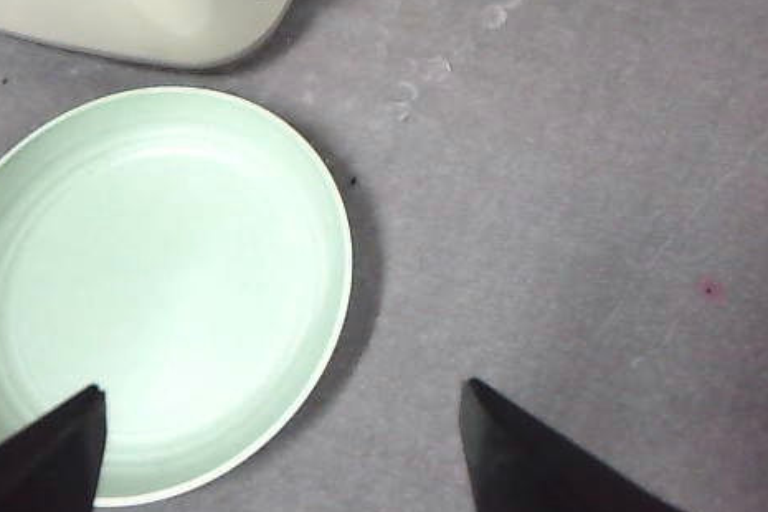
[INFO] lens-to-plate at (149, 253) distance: 363 mm.
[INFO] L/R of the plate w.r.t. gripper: Left.
